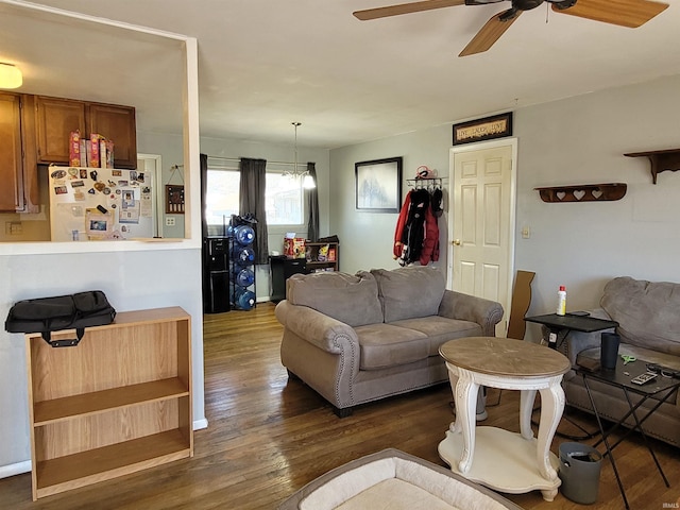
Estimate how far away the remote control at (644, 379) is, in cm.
219.1
